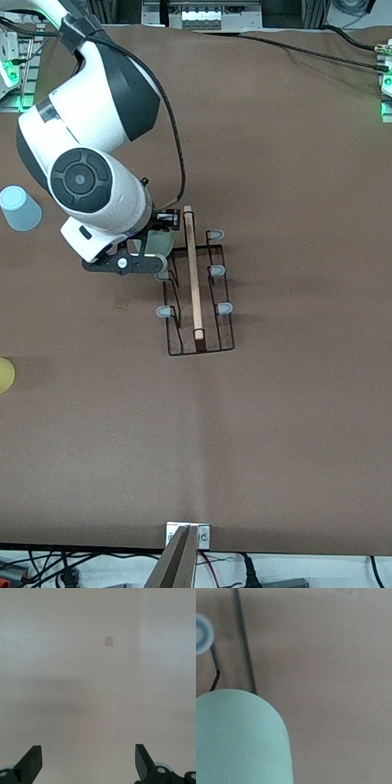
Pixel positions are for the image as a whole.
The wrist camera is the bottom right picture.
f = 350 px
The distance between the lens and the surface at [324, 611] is 30.3 centimeters.
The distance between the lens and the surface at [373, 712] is 34.0 centimeters.
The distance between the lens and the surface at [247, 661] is 31.6 centimeters.
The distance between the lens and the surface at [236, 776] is 13.8 centimeters.
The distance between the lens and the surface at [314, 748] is 35.3 centimeters.
